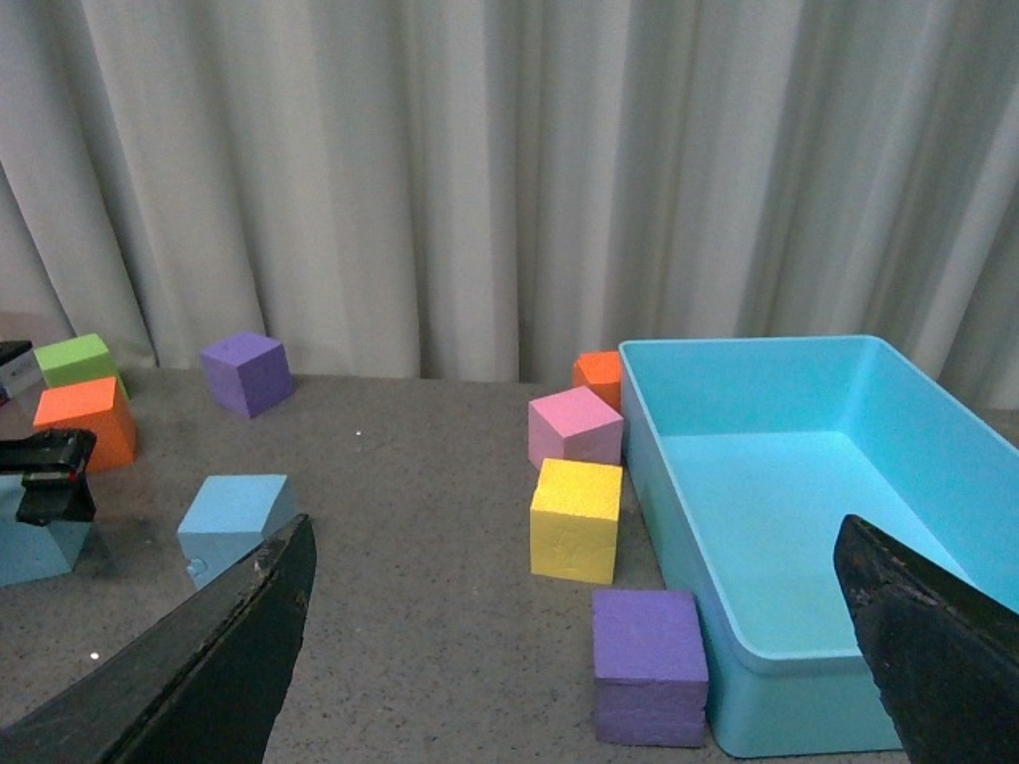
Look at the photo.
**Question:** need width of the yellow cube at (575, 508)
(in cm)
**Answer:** 5.8 centimeters, roughly.

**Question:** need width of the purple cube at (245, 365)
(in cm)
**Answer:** 8.3 centimeters, roughly.

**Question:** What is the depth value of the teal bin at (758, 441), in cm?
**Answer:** Roughly 60.3 centimeters.

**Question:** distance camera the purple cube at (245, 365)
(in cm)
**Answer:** Maybe 62.9 centimeters.

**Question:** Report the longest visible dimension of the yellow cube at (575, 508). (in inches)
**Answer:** 3.3 inches.

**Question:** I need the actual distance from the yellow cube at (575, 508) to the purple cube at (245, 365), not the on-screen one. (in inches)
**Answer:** 14.9 inches

